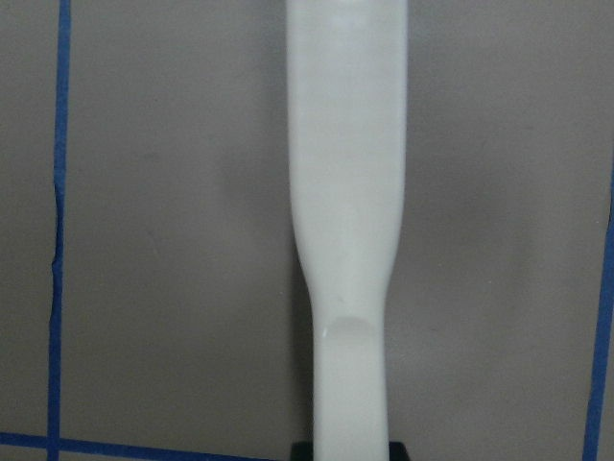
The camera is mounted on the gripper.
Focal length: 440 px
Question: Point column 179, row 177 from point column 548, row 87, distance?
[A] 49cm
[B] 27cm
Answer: [B] 27cm

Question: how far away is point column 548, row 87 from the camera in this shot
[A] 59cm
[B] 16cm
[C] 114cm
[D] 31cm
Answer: [D] 31cm

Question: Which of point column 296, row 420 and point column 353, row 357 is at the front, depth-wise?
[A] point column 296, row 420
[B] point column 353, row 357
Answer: [B] point column 353, row 357

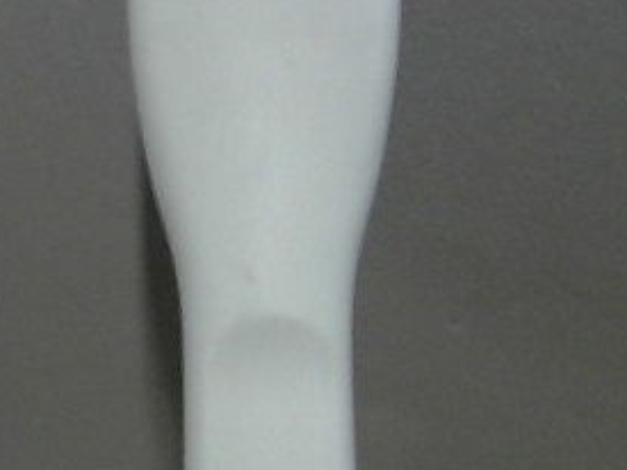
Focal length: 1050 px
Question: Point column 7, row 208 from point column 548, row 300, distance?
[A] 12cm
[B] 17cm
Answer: [A] 12cm

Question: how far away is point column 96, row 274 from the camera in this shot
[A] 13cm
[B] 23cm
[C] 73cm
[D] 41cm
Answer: [B] 23cm

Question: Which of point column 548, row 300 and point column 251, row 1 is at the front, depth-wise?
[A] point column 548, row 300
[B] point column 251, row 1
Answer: [B] point column 251, row 1

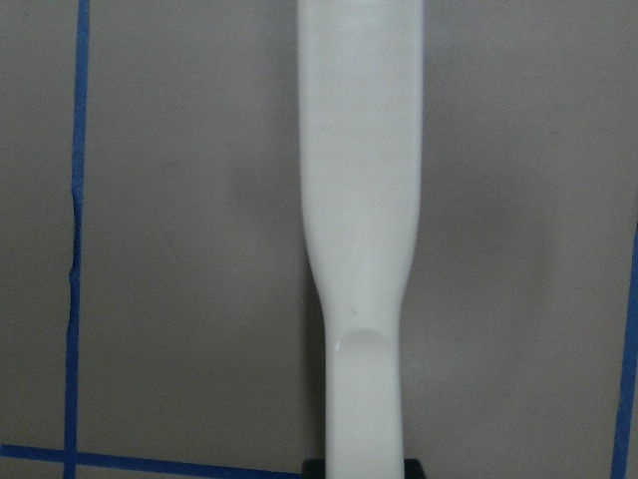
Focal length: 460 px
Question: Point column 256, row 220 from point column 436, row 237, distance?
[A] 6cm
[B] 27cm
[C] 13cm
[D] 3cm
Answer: [C] 13cm

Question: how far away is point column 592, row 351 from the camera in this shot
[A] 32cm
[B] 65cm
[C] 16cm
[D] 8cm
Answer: [A] 32cm

